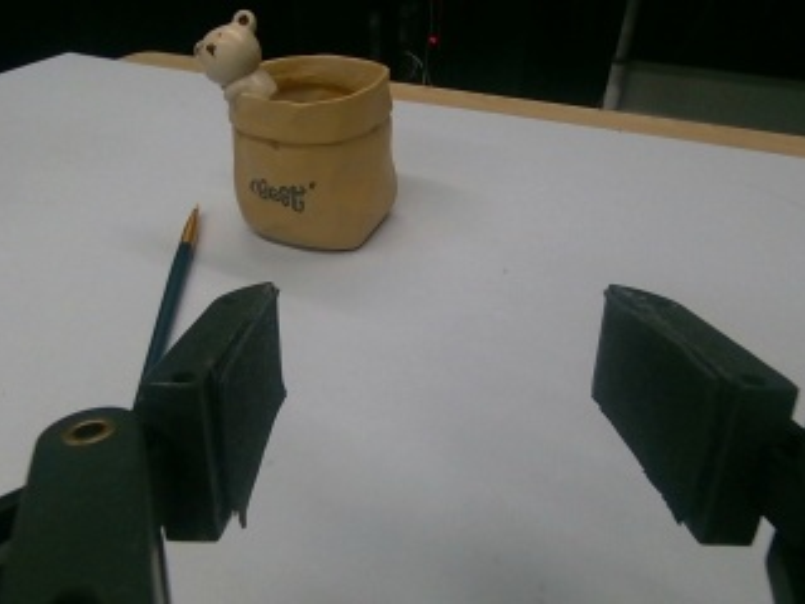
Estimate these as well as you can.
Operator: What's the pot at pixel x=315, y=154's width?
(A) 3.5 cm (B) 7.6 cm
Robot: B
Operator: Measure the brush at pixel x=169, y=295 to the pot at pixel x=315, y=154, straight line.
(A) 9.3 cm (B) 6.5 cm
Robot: A
